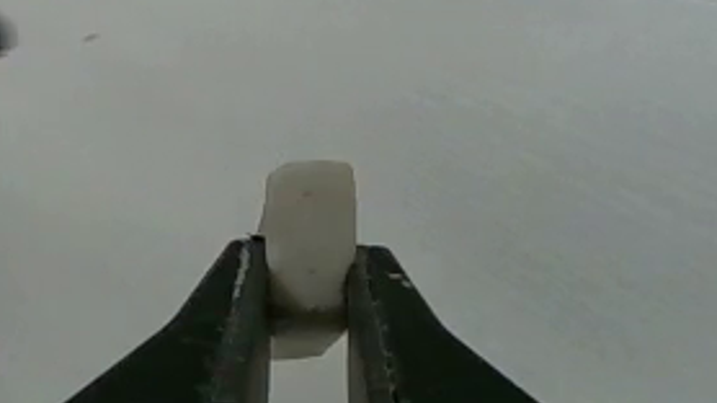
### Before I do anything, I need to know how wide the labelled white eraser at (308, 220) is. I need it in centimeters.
1.1 centimetres

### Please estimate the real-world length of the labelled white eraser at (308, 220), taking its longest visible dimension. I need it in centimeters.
2.7 centimetres

